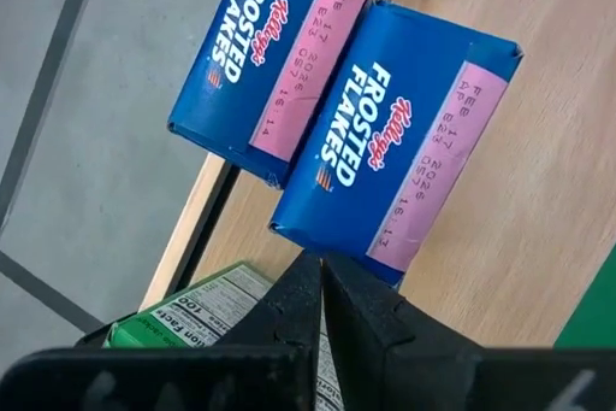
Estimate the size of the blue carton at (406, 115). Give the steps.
Physical size ≈ 6.2 cm
Edges: (344, 252), (449, 23)
Size in the image = √((449 - 344)² + (252 - 23)²) = 252 px
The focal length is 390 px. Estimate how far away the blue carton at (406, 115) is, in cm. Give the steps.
Depth = focal length × physical size / size in the image = 390 × 6.2 / 252 = 9.6 cm
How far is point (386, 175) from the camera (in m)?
0.098
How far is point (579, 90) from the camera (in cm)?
19.3
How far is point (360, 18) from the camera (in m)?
0.105
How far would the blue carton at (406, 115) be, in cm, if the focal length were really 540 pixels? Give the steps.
Depth = focal length × physical size / size in the image = 540 × 6.2 / 252 = 13.3 cm
